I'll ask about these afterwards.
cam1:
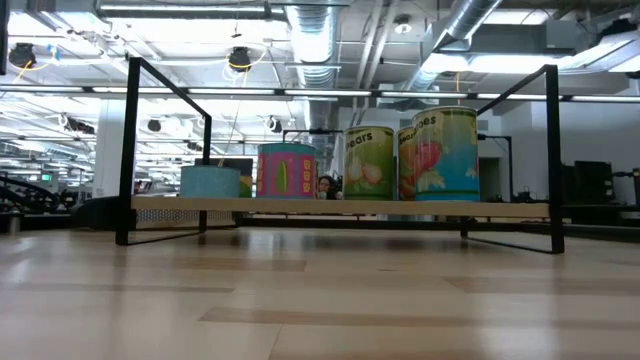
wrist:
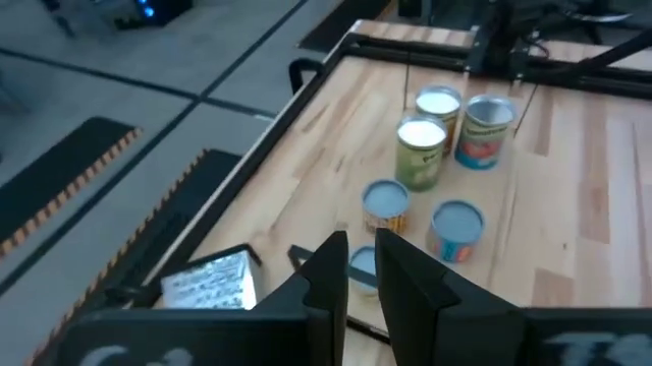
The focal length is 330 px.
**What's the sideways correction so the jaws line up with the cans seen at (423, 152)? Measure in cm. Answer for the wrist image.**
11.5 to the right

